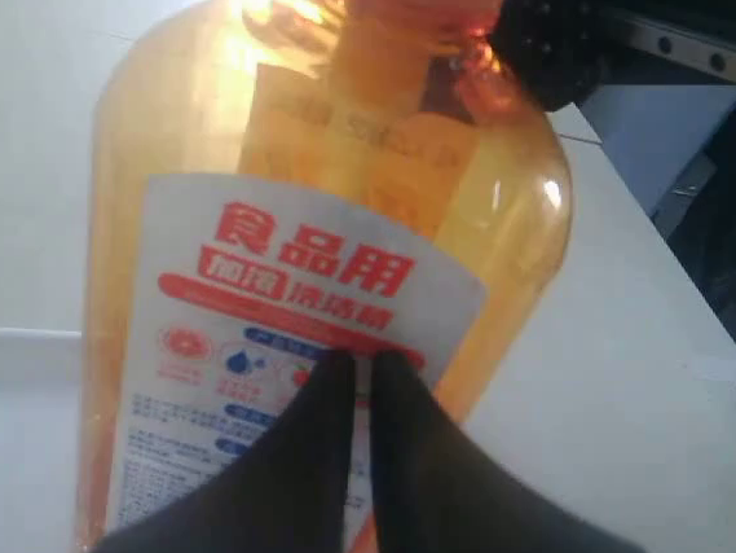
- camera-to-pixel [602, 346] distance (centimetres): 41
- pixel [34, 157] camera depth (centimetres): 40
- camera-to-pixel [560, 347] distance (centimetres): 40
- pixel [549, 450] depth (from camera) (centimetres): 33
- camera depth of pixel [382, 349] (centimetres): 12
